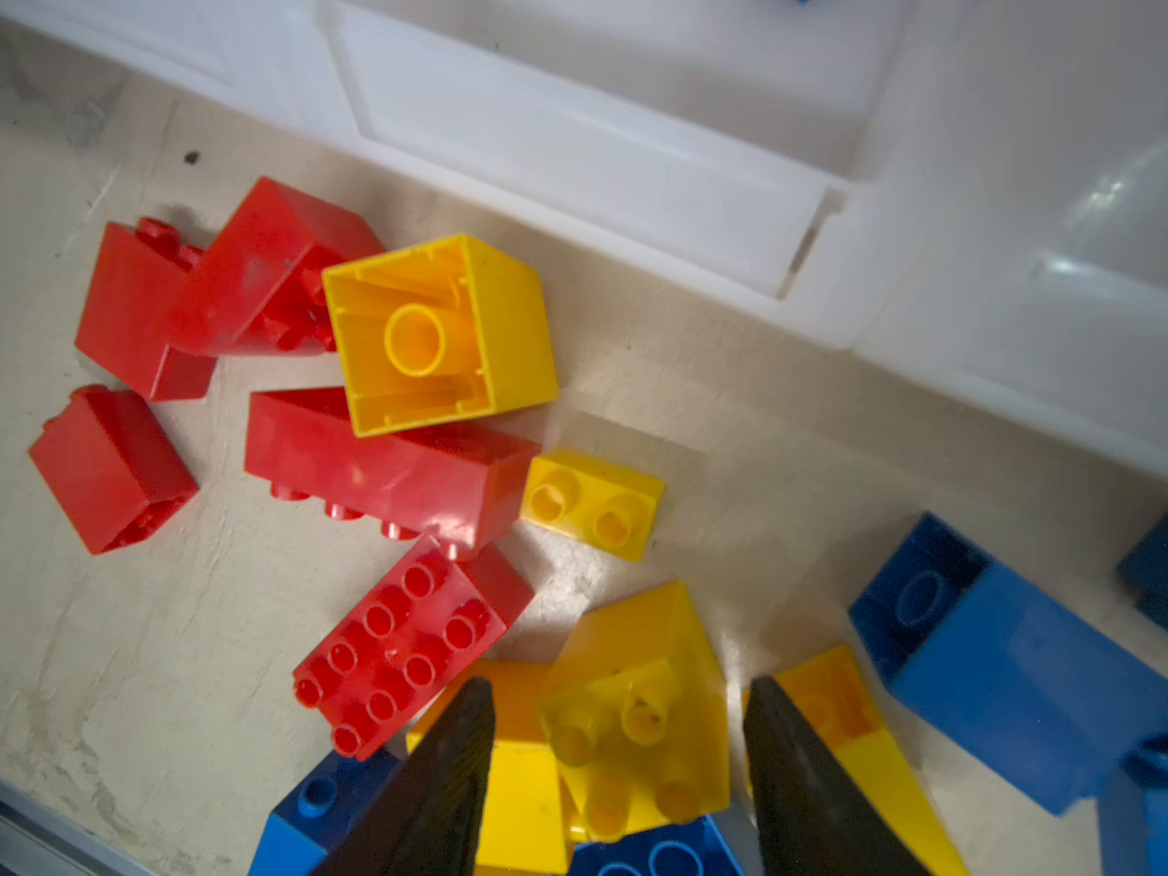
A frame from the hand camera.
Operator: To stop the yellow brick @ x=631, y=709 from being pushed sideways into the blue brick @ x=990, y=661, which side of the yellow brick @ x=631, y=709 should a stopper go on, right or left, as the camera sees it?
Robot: right
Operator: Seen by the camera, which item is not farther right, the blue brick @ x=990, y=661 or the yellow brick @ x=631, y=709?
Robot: the yellow brick
